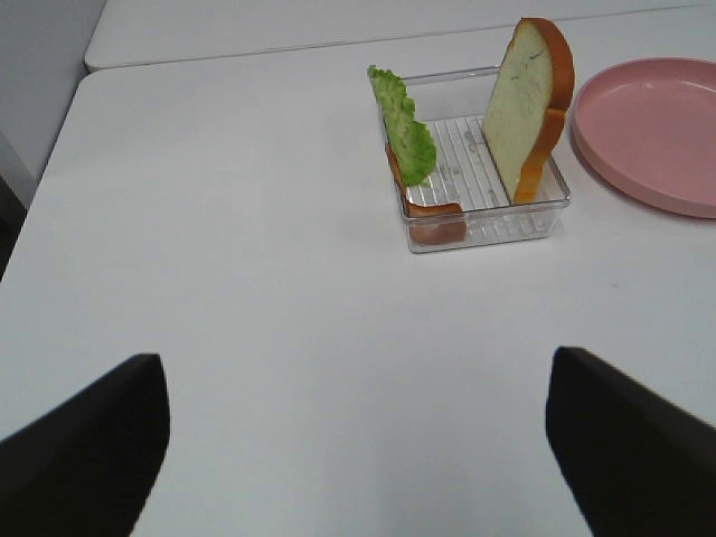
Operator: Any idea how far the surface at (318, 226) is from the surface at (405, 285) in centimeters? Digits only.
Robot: 10.0
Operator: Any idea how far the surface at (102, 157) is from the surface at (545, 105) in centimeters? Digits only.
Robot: 42.8
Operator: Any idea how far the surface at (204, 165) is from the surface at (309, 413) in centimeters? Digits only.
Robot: 28.5
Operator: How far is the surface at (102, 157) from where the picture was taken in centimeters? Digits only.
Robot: 56.7
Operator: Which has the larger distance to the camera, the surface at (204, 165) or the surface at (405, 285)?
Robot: surface at (204, 165)
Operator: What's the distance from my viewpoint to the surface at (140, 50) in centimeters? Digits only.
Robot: 69.1
